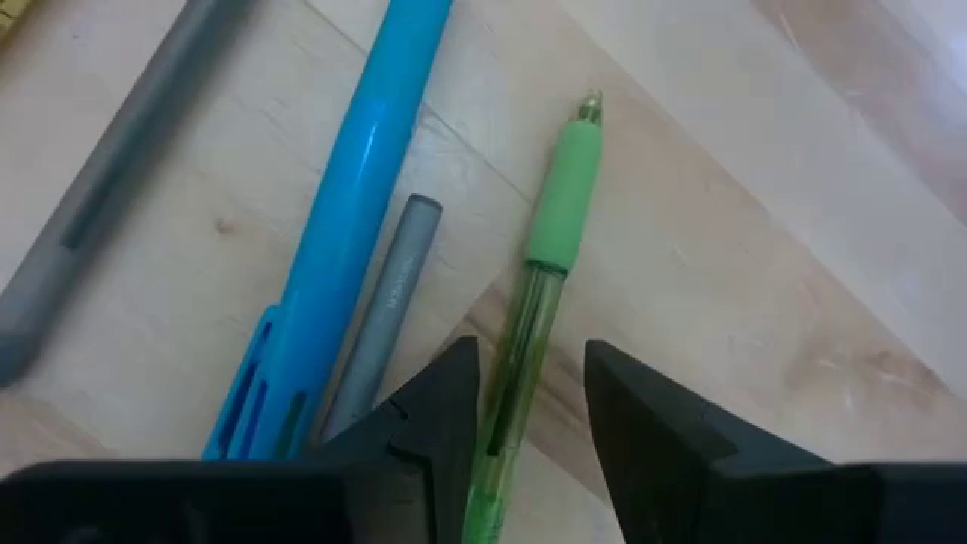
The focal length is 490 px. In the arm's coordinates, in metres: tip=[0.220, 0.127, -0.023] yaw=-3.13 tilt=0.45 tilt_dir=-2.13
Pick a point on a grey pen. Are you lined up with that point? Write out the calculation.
Grey pen: pixel (380, 310)
Spot straight below the gripper: (534, 359)
Offset right in the image ≈ -0.034 m
Offset up in the image ≈ 0.011 m
Image right, in the arm's axes = (cos(yaw), sin(yaw)) = (cos(-3.13), sin(-3.13)) = (-1.000, -0.012)
Image up, in the arm's axes = (-sin(yaw), cos(yaw)) = (0.012, -1.000)
Move = offset right × image right + offset up × image up = -0.034 × (-1.000, -0.012) + 0.011 × (0.012, -1.000) = (0.034, -0.011) m
Target = tip + move = (0.220, 0.127) + (0.034, -0.011) = (0.254, 0.116) m
Distance to move = √(0.034² + (-0.011)²) = 0.036 m
Lined up (within 0.02 m)? 0.036 ≥ 0.02, so no
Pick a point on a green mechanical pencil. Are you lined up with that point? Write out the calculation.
Green mechanical pencil: pixel (546, 250)
Spot straight below the gripper: (534, 359)
Offset right in the image ≈ -0.001 m
Offset up in the image ≈ 0.024 m
Image right, in the arm's axes = (cos(yaw), sin(yaw)) = (cos(-3.13), sin(-3.13)) = (-1.000, -0.012)
Image up, in the arm's axes = (-sin(yaw), cos(yaw)) = (0.012, -1.000)
Move = offset right × image right + offset up × image up = -0.001 × (-1.000, -0.012) + 0.024 × (0.012, -1.000) = (0.001, -0.024) m
Target = tip + move = (0.220, 0.127) + (0.001, -0.024) = (0.221, 0.103) m
Distance to move = √(0.001² + (-0.024)²) = 0.024 m
Lined up (within 0.02 m)? 0.024 ≥ 0.02, so no
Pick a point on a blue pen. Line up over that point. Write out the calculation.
Blue pen: pixel (345, 227)
Spot straight below the gripper: (534, 359)
Offset right in the image ≈ -0.040 m
Offset up in the image ≈ 0.026 m
Image right, in the arm's axes = (cos(yaw), sin(yaw)) = (cos(-3.13), sin(-3.13)) = (-1.000, -0.012)
Image up, in the arm's axes = (-sin(yaw), cos(yaw)) = (0.012, -1.000)
Move = offset right × image right + offset up × image up = -0.040 × (-1.000, -0.012) + 0.026 × (0.012, -1.000) = (0.040, -0.026) m
Target = tip + move = (0.220, 0.127) + (0.040, -0.026) = (0.260, 0.101) m
Distance to move = √(0.040² + (-0.026)²) = 0.048 m
Lined up before moving (within 0.02 m)? 0.048 ≥ 0.02, so no
